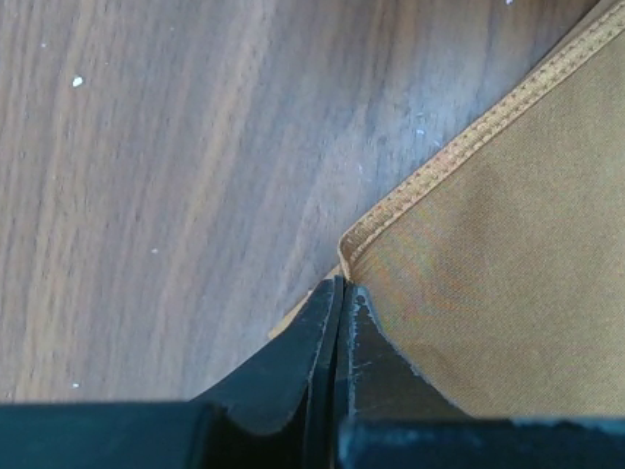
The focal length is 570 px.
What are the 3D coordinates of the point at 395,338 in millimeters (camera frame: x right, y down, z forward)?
(27, 34, 187)

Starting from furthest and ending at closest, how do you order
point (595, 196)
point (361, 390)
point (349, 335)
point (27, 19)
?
point (27, 19) → point (595, 196) → point (349, 335) → point (361, 390)

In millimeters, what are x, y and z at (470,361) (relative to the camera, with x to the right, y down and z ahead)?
(52, 42, 184)

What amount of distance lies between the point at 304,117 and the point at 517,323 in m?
0.099

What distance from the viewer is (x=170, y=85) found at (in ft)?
0.676

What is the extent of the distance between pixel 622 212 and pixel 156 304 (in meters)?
0.161

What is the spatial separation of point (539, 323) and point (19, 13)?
0.216 meters

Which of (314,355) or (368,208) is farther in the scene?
(368,208)

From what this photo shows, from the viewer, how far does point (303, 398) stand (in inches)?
3.14

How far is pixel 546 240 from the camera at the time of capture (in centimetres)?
17.7

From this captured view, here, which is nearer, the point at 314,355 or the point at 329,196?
the point at 314,355

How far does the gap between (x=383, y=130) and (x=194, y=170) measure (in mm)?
68

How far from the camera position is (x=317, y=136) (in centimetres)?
19.5

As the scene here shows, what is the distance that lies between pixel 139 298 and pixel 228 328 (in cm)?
3.4

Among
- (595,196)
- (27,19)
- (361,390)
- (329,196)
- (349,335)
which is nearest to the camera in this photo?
(361,390)

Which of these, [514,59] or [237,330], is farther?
[237,330]

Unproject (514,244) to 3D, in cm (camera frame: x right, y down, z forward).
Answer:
(6.6, 0.3, 17.9)

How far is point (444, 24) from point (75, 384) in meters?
0.183

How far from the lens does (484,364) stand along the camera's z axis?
0.603 ft

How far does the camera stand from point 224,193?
0.667 feet

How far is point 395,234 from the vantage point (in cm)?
18.7

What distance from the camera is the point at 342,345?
4.03 inches

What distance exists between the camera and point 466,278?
0.183 meters
